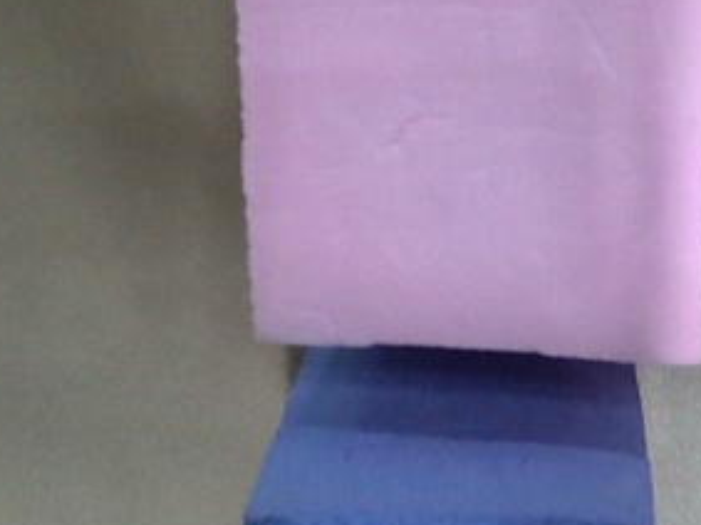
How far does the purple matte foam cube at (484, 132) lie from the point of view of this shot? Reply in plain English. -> It's roughly 119 millimetres from the lens.
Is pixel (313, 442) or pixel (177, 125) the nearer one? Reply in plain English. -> pixel (313, 442)
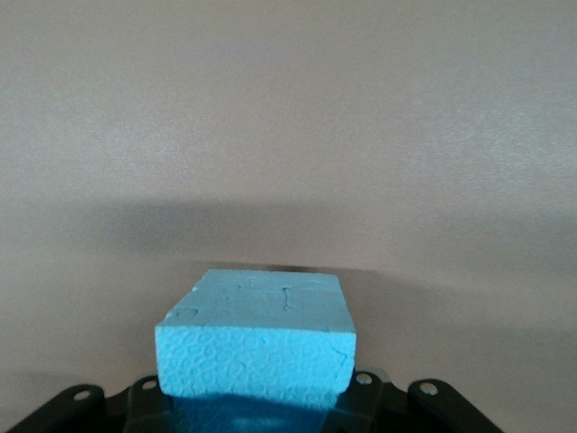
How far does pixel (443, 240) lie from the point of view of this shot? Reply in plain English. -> It's roughly 183 millimetres from the lens.
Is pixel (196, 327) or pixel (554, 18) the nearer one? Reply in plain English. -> pixel (196, 327)
